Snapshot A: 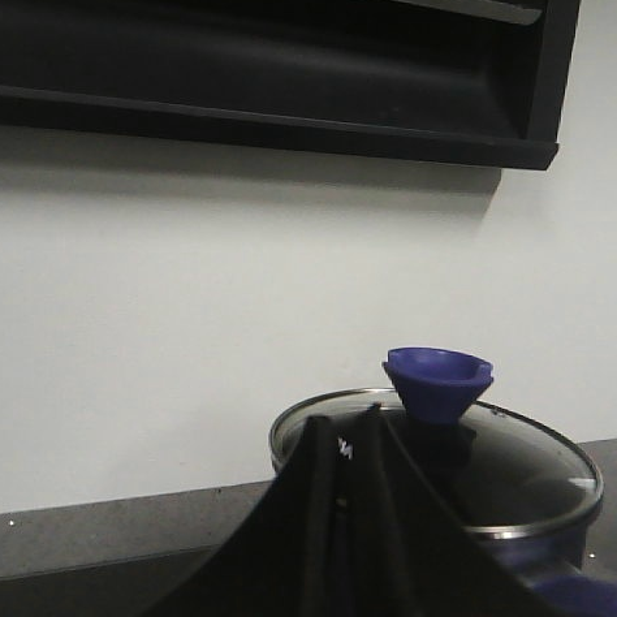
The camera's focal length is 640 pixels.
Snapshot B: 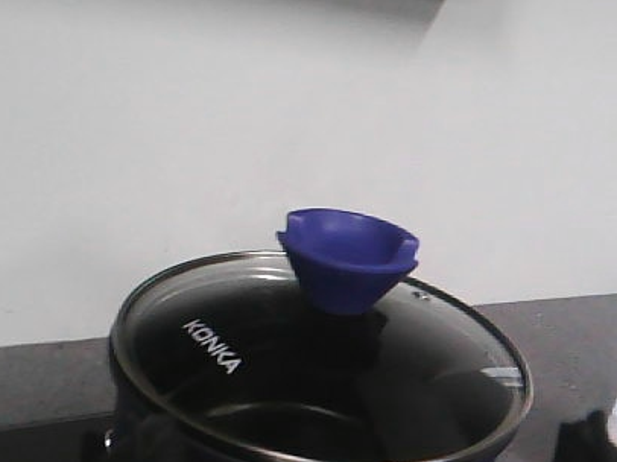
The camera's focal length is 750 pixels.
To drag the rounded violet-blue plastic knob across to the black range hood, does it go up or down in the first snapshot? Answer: up
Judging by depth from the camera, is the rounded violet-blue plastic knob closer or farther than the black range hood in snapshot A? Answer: closer
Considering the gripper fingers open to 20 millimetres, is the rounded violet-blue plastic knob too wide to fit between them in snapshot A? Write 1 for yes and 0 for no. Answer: 1
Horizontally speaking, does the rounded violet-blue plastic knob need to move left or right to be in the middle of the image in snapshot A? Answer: left
